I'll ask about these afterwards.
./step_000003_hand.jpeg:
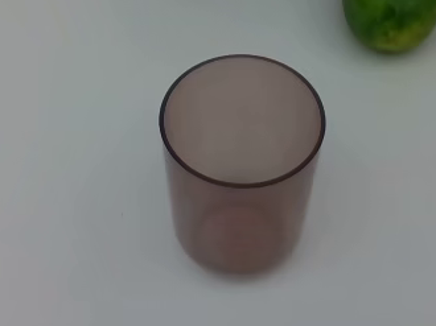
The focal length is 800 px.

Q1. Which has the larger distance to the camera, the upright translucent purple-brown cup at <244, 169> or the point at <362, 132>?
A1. The point at <362, 132>.

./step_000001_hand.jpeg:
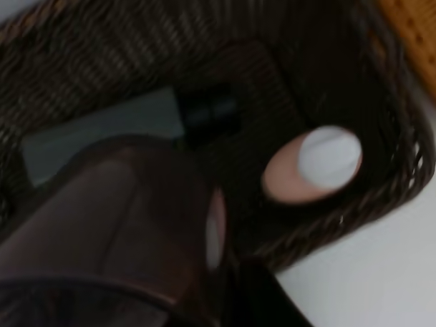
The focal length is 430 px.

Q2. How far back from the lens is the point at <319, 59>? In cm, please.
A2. Around 33.7 cm.

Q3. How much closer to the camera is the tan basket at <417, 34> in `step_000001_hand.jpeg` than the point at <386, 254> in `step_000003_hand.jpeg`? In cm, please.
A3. 9.6 cm.

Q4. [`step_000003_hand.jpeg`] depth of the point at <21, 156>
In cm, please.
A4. Around 44.9 cm.

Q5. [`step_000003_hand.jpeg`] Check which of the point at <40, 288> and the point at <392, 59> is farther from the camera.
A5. The point at <392, 59>.

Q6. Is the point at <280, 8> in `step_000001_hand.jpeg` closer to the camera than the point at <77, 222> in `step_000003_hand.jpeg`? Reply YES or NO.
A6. YES.

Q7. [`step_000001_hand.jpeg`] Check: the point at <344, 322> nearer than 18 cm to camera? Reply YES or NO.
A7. NO.

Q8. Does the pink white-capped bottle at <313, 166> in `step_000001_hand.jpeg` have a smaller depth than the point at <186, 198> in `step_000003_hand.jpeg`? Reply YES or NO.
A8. YES.

